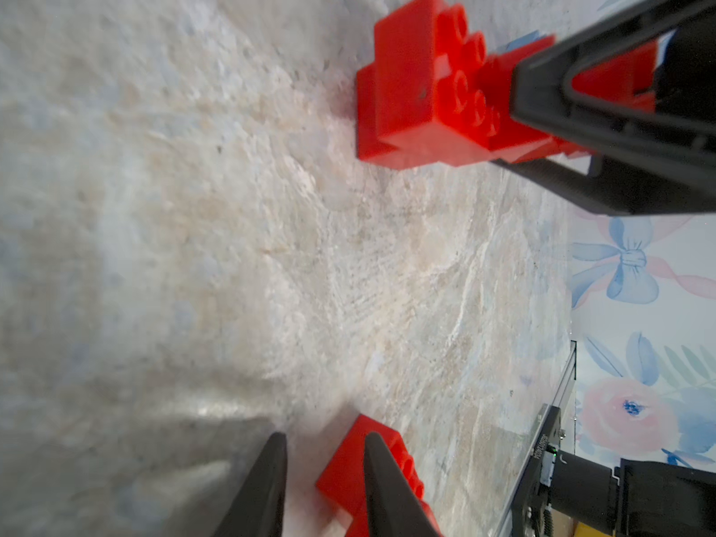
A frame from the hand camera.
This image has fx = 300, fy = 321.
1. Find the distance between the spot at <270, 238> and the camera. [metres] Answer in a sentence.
The spot at <270, 238> sits 0.091 metres from the camera.
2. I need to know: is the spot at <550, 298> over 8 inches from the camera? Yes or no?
yes
